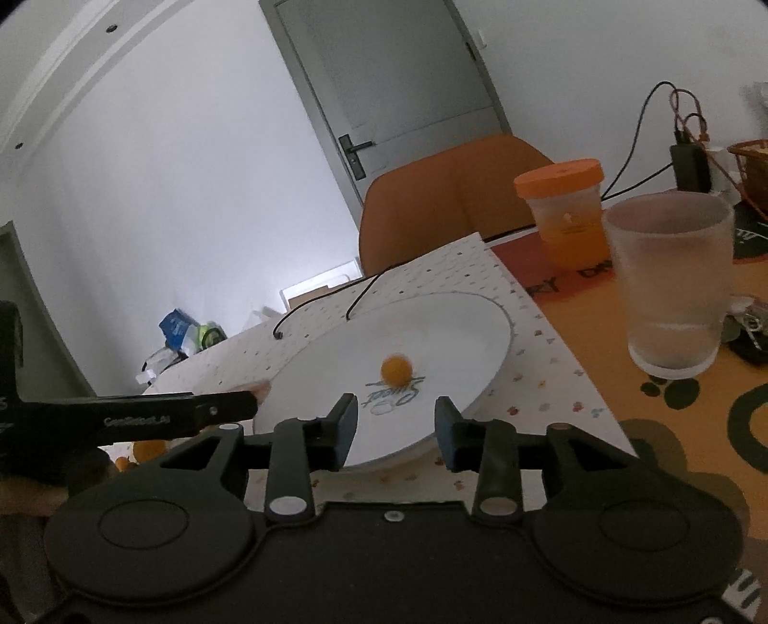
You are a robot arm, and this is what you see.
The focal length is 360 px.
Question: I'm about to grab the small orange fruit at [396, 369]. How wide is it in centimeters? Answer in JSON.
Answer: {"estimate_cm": 2.5}

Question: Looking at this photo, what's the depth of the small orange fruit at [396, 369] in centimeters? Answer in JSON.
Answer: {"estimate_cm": 27.5}

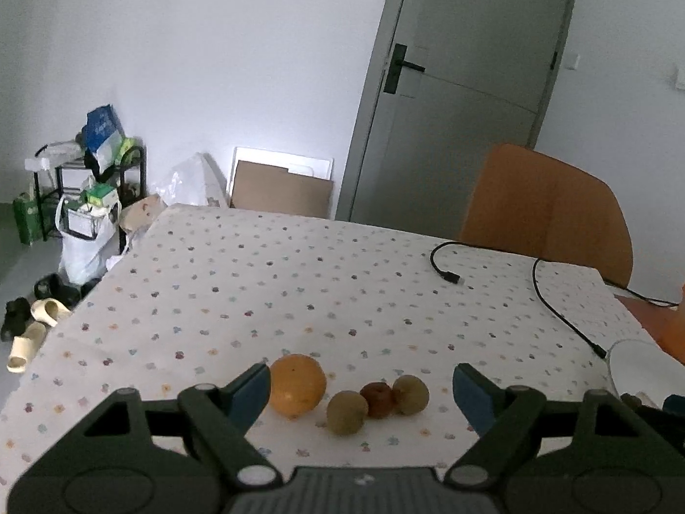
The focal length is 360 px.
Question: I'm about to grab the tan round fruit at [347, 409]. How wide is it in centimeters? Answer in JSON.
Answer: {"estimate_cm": 2.5}

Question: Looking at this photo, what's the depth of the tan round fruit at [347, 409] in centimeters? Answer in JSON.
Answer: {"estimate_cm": 21.1}

